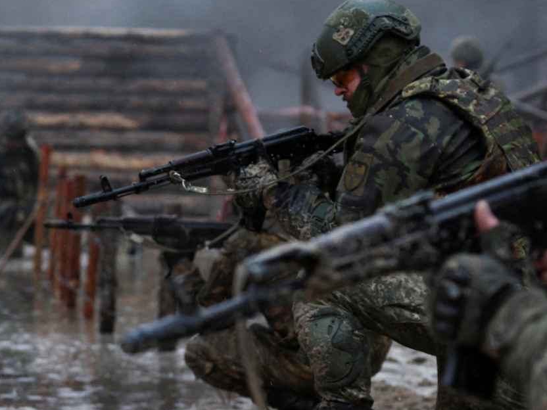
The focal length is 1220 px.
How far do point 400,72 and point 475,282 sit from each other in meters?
2.94

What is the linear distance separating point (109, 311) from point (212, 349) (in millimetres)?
3679

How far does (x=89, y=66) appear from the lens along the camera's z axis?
2074 cm

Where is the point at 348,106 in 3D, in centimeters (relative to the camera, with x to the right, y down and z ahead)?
(32, -43, 533)

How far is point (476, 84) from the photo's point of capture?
4.95m

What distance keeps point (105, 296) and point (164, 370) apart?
4.77ft

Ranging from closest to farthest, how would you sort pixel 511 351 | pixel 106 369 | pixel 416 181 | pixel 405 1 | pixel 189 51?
pixel 511 351 → pixel 416 181 → pixel 106 369 → pixel 189 51 → pixel 405 1

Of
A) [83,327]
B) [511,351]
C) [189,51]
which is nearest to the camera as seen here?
[511,351]

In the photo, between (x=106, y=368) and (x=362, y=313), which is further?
(x=106, y=368)

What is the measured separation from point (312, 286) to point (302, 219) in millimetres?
2820

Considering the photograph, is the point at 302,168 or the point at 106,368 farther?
the point at 106,368

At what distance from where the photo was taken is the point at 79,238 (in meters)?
10.8

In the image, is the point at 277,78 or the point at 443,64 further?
the point at 277,78

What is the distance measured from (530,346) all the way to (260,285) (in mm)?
491

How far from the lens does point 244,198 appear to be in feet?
18.2

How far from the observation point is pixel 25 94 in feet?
67.4

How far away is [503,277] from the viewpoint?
7.25 feet

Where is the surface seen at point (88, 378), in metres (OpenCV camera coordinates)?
(-1.21, 1.14, 8.00)

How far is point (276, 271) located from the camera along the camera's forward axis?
222 cm

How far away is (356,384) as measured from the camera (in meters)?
4.97

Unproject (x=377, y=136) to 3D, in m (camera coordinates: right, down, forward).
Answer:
(0.41, -0.27, 4.81)

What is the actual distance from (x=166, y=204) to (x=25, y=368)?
35.4ft

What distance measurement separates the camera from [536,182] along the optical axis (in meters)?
2.44
